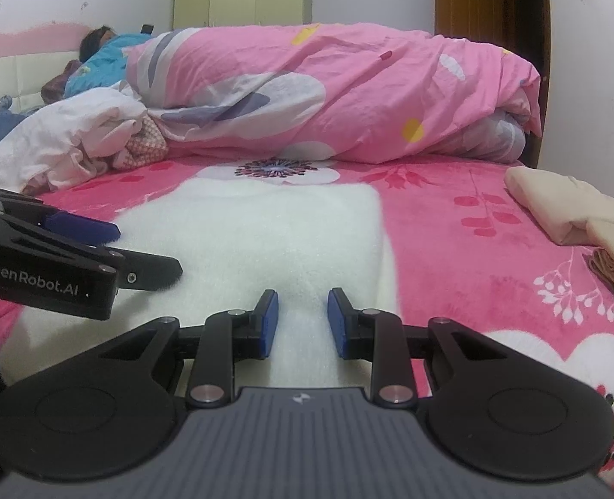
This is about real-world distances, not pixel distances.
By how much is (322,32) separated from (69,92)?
916 millimetres

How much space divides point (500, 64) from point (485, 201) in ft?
1.67

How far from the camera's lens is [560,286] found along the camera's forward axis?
0.792ft

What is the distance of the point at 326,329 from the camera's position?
0.13m

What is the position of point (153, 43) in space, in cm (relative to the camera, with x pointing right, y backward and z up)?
(-34.9, -55.6, 46.2)

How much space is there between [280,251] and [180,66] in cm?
56.9

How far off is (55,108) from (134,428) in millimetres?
685

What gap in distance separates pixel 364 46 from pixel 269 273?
24.90 inches

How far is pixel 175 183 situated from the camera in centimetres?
49.6

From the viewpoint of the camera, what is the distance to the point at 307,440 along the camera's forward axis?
46 millimetres

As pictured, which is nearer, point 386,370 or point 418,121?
point 386,370

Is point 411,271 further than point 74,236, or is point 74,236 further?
point 411,271

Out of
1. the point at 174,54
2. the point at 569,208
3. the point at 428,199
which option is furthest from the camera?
the point at 174,54

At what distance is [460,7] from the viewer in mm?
1656

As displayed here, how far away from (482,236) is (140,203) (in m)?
0.45

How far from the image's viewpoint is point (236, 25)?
184.3cm

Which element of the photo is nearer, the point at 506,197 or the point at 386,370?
the point at 386,370

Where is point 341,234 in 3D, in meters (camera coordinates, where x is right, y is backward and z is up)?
(0.020, -0.190, 0.009)

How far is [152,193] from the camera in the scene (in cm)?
44.4

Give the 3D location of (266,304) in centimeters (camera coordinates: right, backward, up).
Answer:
(-1.5, -11.9, -2.1)

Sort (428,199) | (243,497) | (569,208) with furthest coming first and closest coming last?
(428,199), (569,208), (243,497)

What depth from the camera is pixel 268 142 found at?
56.4cm

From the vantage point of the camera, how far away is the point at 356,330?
0.10 metres
